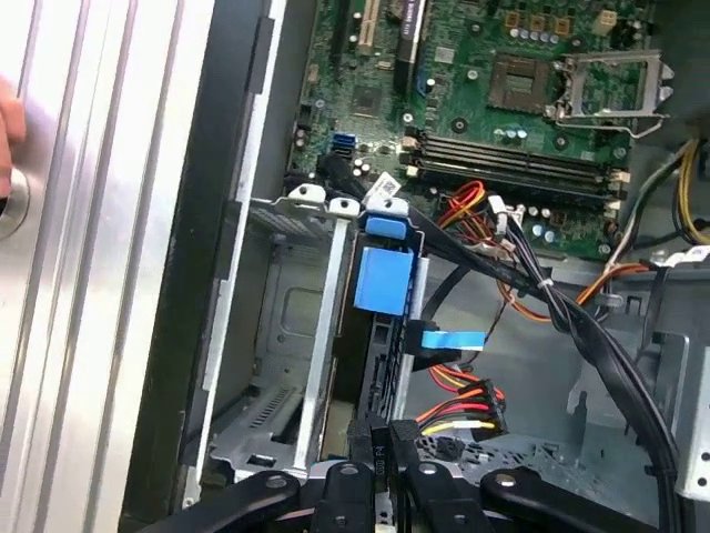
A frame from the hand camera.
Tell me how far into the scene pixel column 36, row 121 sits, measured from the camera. 359 millimeters
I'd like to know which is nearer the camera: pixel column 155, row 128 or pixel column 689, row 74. pixel column 689, row 74
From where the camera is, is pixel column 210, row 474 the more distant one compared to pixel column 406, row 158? no
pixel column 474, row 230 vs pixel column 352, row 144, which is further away pixel column 352, row 144
